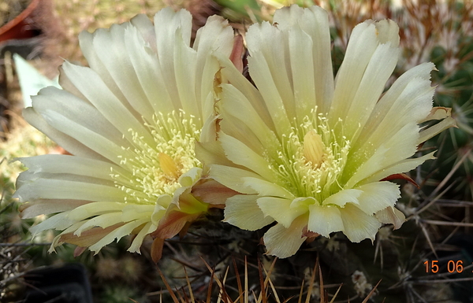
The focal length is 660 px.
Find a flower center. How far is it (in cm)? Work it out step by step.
Position in the image: (158, 157)
Edge pixels: (125, 201), (192, 116)
Span in the image = √((192 - 125)² + (201 - 116)²) = 108 px
Physical span ≈ 3.3 cm
Distance from the camera = focal length · physical span / span in the image = 660 · 3.3 / 108 = 20.2 cm
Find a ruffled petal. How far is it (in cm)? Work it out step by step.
Position in the image: (245, 212)
Edge pixels: (225, 203), (270, 223)
Span in the image = √((270 - 225)² + (223 - 203)²) = 49 px
Physical span ≈ 1.1 cm
Distance from the camera = focal length · physical span / span in the image = 660 · 1.1 / 49 = 14.8 cm
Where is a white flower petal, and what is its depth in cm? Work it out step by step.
Position in the image: (363, 73)
Edge pixels: (344, 134), (384, 20)
Span in the image = √((384 - 344)² + (134 - 20)²) = 121 px
Physical span ≈ 3.2 cm
Distance from the camera = focal length · physical span / span in the image = 660 · 3.2 / 121 = 17.5 cm
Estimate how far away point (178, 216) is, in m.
0.161
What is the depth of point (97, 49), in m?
0.184
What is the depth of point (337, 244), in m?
0.183
